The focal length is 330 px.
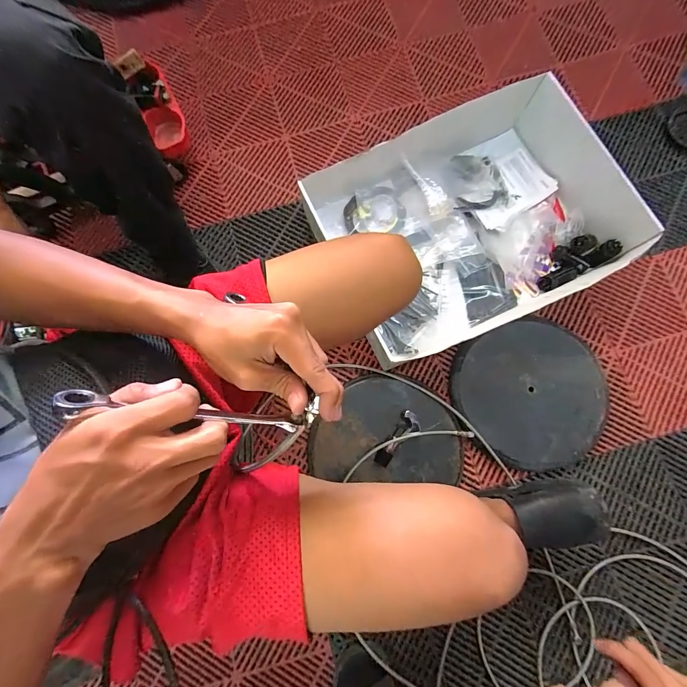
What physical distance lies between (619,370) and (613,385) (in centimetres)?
3.8

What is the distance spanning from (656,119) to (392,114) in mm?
722

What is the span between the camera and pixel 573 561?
2.282 ft

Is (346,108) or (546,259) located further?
(346,108)

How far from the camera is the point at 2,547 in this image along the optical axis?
185mm

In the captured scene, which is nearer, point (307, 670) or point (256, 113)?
point (307, 670)

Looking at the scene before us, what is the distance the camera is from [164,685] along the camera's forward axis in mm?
678

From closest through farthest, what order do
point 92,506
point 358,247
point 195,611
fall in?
point 92,506
point 195,611
point 358,247

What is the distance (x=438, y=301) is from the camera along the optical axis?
764 mm

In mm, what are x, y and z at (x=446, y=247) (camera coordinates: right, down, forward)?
(241, -225, 775)

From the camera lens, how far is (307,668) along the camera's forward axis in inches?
26.33

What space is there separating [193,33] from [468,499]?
1400mm

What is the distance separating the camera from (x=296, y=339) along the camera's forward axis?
0.780 ft

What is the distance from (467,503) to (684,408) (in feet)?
2.640

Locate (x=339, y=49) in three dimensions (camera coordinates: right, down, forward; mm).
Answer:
(-12, -850, 964)

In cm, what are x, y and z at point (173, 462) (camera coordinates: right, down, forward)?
(-10.5, 7.3, 20.5)

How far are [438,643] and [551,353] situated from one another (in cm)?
65.7

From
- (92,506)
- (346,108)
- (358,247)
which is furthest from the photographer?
(346,108)

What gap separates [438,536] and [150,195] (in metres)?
0.853

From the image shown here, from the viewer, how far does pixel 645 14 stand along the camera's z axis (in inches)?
43.69

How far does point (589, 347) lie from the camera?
0.771 meters

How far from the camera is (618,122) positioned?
91.2 centimetres

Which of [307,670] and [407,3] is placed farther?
[407,3]
